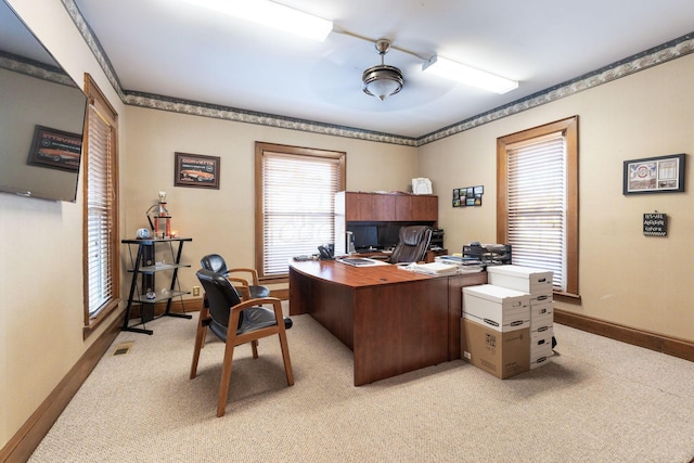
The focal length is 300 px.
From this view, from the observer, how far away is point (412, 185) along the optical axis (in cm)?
541

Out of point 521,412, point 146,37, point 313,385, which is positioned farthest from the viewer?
point 146,37

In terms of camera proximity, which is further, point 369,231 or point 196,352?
point 369,231

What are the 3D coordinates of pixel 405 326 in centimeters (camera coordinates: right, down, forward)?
(45, 75, 233)

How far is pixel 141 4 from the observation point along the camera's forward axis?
2.22 m

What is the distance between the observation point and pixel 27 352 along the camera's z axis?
5.11 ft

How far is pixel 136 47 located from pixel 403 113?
3271 millimetres

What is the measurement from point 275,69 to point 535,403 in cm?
366

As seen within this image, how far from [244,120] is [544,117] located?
3.98 m

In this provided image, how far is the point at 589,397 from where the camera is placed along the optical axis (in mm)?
2016

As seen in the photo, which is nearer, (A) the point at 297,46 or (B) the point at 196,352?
(B) the point at 196,352

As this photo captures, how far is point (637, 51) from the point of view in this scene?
9.28ft

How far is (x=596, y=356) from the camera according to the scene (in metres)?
2.66

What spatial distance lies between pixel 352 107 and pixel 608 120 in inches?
116

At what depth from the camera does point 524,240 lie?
400cm

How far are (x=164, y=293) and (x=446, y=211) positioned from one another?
14.4ft

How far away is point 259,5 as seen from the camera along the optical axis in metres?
2.14

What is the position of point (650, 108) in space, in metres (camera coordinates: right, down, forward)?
(2.88, -1.16, 2.82)

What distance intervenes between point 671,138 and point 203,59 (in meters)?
4.45

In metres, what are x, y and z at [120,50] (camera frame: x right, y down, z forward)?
(-2.13, -1.70, 2.80)

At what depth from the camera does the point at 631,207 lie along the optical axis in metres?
2.97

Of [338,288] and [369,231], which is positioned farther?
[369,231]

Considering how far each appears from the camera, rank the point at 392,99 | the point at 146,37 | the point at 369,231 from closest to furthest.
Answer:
the point at 146,37 < the point at 392,99 < the point at 369,231
